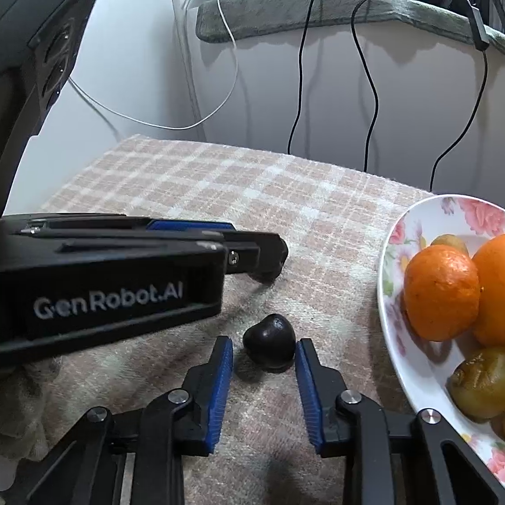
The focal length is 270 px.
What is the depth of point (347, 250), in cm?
16.3
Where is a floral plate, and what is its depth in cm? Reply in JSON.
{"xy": [425, 365], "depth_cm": 9.4}
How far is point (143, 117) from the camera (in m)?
0.351
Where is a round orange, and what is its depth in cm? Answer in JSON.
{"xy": [442, 290], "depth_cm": 8.1}
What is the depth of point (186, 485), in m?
0.088
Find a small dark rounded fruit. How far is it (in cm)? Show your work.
Location: (269, 341)
Opposite edges: (251, 359), (294, 331)
Size in the image = √((294 - 251)² + (359 - 331)²) = 51 px
True size ≈ 2.3 cm
Distance from the camera = focal length · true size / size in the image = 270 · 2.3 / 51 = 12.2 cm
